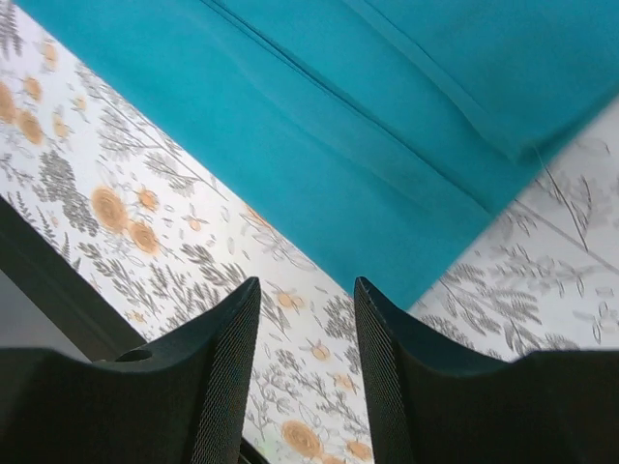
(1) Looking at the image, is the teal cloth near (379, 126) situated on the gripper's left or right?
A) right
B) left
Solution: A
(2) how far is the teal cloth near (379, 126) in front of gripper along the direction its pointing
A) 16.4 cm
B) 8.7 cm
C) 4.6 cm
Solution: B
